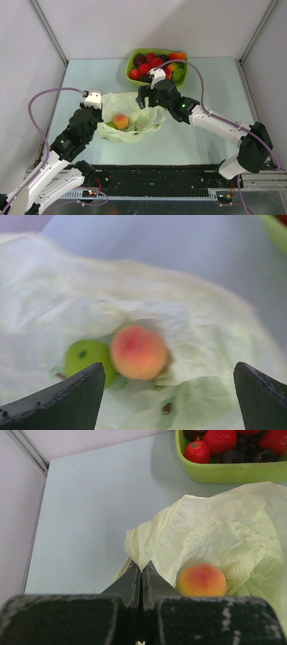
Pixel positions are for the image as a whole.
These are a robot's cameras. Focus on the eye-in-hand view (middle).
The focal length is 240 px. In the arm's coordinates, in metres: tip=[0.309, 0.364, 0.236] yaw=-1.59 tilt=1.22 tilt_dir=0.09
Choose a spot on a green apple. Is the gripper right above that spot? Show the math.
Green apple: pixel (86, 356)
Going straight down, the gripper lands at: (208, 395)
Offset right in the image ≈ -0.160 m
Offset up in the image ≈ 0.053 m
Image right, in the arm's axes = (cos(yaw), sin(yaw)) = (cos(-1.59), sin(-1.59)) = (-0.019, -1.000)
Image up, in the arm's axes = (-sin(yaw), cos(yaw)) = (1.000, -0.019)
Move = offset right × image right + offset up × image up = -0.160 × (-0.019, -1.000) + 0.053 × (1.000, -0.019) = (0.056, 0.159) m
Goal = tip + move = (0.309, 0.364) + (0.056, 0.159) = (0.365, 0.523) m
Distance to move = √(0.056² + 0.159²) = 0.169 m
Lined up (within 0.02 m)? 0.169 ≥ 0.02, so no
